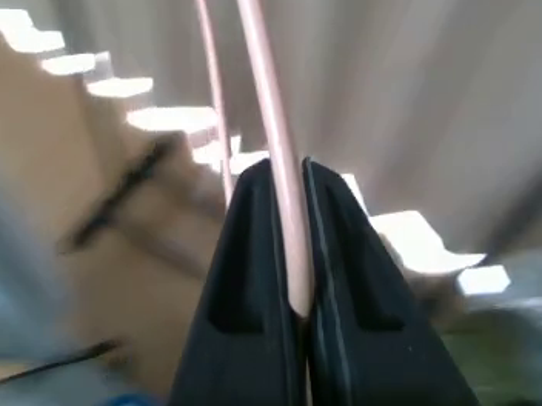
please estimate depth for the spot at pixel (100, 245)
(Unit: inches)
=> 44.7 in.
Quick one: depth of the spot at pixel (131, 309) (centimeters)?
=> 107.3 cm.
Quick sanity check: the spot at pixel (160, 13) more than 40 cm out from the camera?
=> Yes.
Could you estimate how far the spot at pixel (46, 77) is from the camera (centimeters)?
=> 134.6 cm.
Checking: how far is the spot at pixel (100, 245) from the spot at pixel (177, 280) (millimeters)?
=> 201 mm.
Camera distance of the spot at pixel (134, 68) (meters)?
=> 1.246 m.
